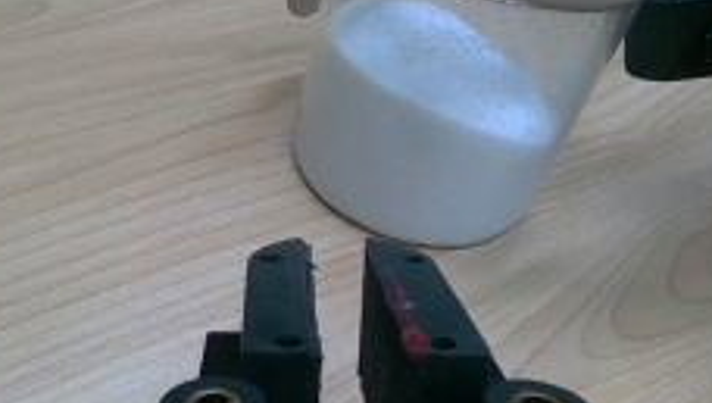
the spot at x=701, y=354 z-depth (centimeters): 20
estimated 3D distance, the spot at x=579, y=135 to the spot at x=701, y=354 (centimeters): 10
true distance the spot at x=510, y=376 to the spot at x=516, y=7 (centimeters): 9
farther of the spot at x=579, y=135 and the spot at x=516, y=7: spot at x=579, y=135
